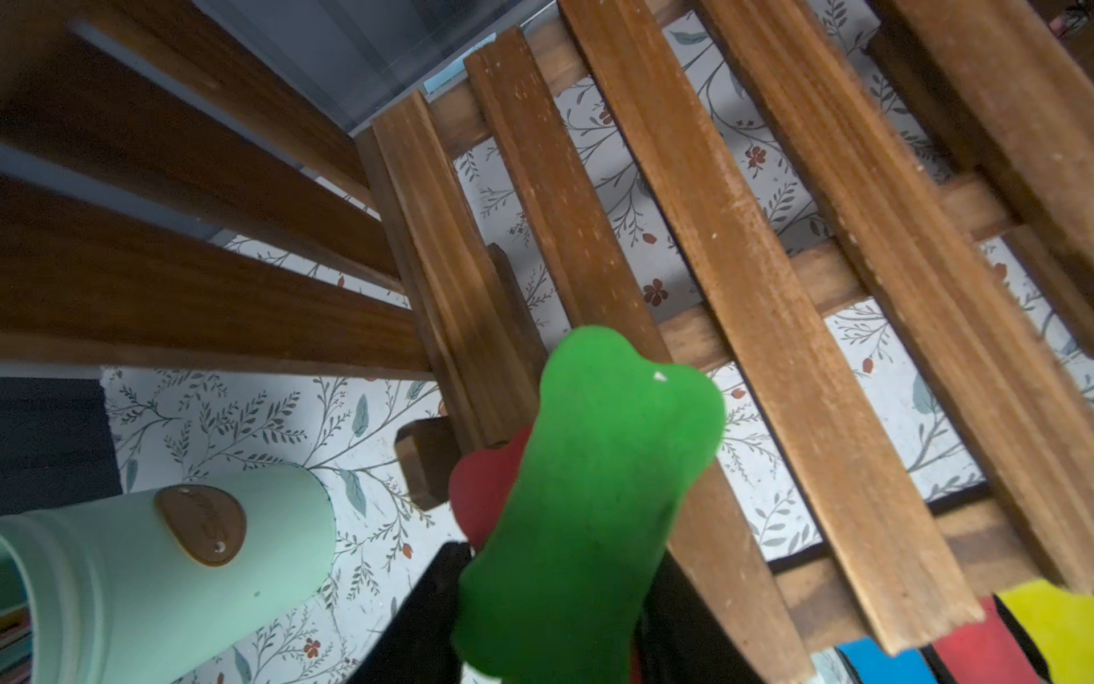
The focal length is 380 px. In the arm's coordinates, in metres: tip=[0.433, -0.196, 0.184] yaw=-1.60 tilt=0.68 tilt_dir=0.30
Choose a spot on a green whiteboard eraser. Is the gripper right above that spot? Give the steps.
Green whiteboard eraser: at (586, 503)
Going straight down, the gripper lands at: (547, 558)
Gap right in the picture ≈ 0.013 m
Gap up in the picture ≈ 0.017 m
Picture right, in the arm's axes = (cos(yaw), sin(yaw)) = (cos(-1.60), sin(-1.60)) = (-0.029, -1.000)
Picture up, in the arm's axes = (-sin(yaw), cos(yaw)) = (1.000, -0.029)
Move = gap right × picture right + gap up × picture up = 0.013 × (-0.029, -1.000) + 0.017 × (1.000, -0.029) = (0.017, -0.013) m
Target = tip + move = (0.433, -0.196) + (0.017, -0.013) = (0.450, -0.209) m
Length of the move = √(0.017² + (-0.013)²) = 0.021 m
Lined up (within 0.02 m)? 0.021 ≥ 0.02, so no
